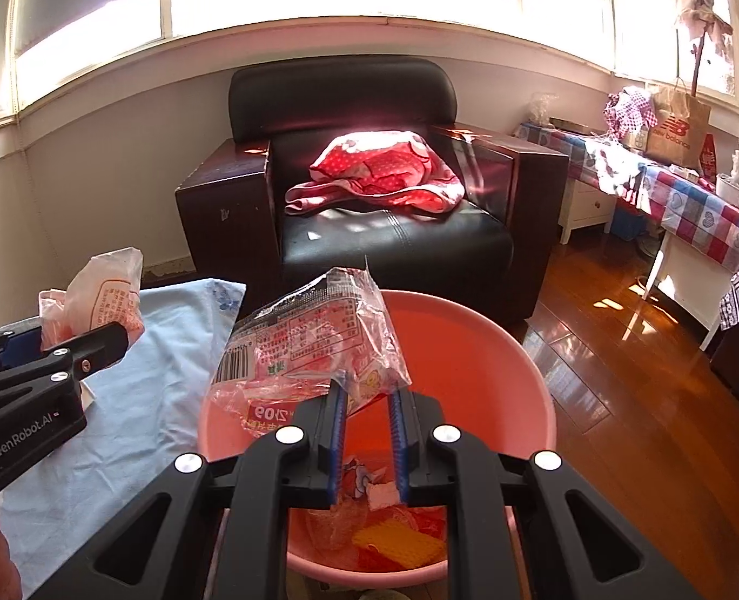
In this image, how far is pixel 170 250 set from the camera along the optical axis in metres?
1.255

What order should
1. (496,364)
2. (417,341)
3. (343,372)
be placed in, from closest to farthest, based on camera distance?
(343,372) < (496,364) < (417,341)

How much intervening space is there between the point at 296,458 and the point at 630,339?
3.977ft

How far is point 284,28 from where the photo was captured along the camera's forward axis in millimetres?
846

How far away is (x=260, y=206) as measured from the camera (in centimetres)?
57.1

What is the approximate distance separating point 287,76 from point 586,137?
50.41 inches

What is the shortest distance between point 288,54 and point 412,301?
112.8cm

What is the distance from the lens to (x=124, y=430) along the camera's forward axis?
0.204 metres

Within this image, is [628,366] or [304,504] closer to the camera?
[304,504]

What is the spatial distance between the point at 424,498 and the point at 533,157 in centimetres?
77.5

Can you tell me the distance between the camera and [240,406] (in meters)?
0.118

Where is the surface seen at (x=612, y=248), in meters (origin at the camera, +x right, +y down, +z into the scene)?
(1.261, -0.249, 1.372)

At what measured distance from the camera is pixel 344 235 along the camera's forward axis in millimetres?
722

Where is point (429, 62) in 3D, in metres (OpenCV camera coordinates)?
(0.226, -0.880, 0.998)

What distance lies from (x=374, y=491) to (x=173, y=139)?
4.195ft

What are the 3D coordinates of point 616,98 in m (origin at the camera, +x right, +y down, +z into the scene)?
(1.174, -0.928, 1.019)

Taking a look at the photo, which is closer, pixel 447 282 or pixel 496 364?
pixel 496 364

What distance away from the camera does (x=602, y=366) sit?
0.801 m

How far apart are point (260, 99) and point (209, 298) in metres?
0.857

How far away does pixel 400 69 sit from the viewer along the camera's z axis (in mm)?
955

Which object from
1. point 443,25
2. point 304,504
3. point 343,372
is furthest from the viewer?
point 443,25

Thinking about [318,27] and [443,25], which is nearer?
[318,27]

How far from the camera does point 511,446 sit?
7.98 inches
